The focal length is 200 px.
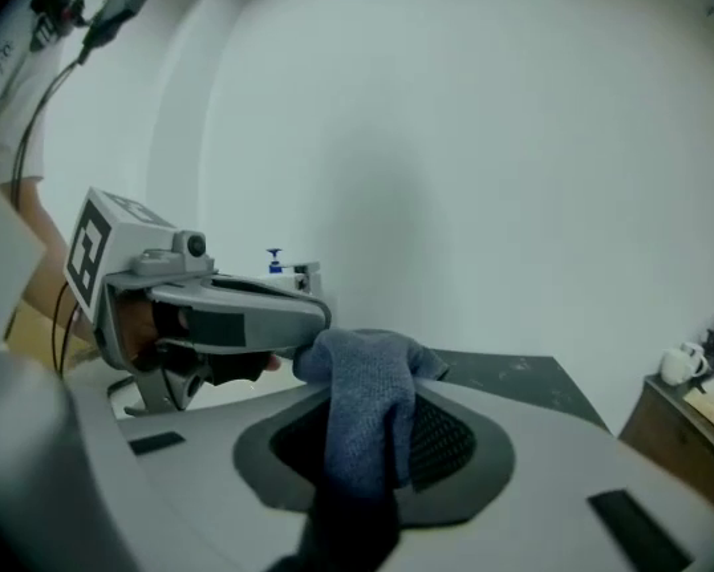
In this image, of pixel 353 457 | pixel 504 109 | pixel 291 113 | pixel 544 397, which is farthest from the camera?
pixel 291 113

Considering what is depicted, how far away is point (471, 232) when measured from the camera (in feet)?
1.104

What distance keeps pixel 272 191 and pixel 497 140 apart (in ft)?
1.770

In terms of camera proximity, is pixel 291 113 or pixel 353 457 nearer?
pixel 353 457

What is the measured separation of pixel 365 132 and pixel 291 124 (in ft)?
0.734

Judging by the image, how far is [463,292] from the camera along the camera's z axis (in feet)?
1.193

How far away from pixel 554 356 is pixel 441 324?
270 mm

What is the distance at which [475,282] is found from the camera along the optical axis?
351 millimetres

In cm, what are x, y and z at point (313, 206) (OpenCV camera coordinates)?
(-10.4, -18.8, 45.4)

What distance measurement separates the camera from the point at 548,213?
26.9cm

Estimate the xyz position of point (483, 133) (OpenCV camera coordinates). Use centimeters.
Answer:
(24.1, -29.7, 28.5)

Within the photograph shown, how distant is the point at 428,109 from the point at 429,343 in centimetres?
50.0

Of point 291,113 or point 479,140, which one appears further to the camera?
point 291,113

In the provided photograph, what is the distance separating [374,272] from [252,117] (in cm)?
61.3

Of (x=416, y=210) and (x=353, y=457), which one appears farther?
(x=416, y=210)

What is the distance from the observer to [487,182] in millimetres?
305

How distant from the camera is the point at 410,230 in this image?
15.00 inches

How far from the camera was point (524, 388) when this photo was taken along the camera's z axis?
22.6 cm

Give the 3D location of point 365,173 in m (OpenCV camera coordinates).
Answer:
(0.016, -0.240, 0.391)

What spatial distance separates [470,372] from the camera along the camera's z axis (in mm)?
291

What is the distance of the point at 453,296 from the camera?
0.373 meters

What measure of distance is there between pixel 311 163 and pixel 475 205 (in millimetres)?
381

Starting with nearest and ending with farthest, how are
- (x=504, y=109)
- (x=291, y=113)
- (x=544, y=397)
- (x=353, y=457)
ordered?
1. (x=353, y=457)
2. (x=544, y=397)
3. (x=504, y=109)
4. (x=291, y=113)
